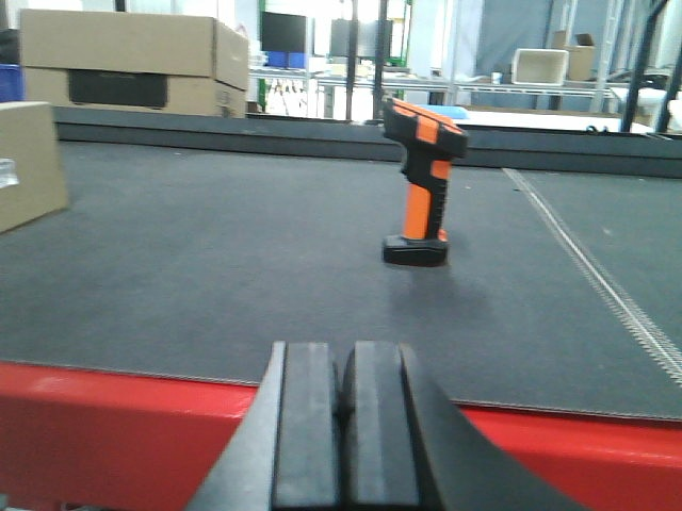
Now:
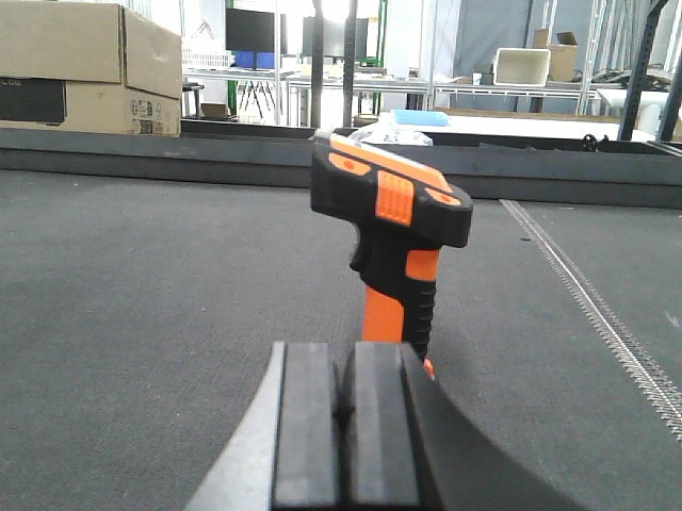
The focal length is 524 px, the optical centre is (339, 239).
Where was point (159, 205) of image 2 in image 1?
[248, 174]
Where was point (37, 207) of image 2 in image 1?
[154, 173]
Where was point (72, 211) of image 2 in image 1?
[183, 176]
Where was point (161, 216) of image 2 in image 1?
[253, 181]
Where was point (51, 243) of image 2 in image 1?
[180, 195]
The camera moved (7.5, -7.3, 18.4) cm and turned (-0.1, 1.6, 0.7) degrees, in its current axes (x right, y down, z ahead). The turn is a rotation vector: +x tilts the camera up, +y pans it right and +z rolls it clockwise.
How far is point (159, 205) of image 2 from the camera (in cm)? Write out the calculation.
In image 1: (248, 174)
Lens distortion: small
Corrected for the turn = (248, 174) rotated by (0.1, -1.6, -0.7) degrees = (232, 174)
Parallax in x = 232 − 159 = 73 px
Pixels from centre = 232 − 339 = -107 px
Depth = (focal length × move right − pixels from centre × move ahead) / parallax = (524 × 7.5 − (-107) × 18.4) / 73 = (3930 − (-1968.8)) / 73 = 5898.8 / 73 = 80.8 cm
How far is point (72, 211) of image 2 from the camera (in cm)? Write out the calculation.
In image 1: (183, 176)
Lens distortion: small
Corrected for the turn = (183, 176) rotated by (0.1, -1.6, -0.7) degrees = (166, 177)
Parallax in x = 166 − 72 = 94 px
Pixels from centre = 166 − 339 = -173 px
Depth = (focal length × move right − pixels from centre × move ahead) / parallax = (524 × 7.5 − (-173) × 18.4) / 94 = (3930 − (-3183.2)) / 94 = 7113.2 / 94 = 75.7 cm
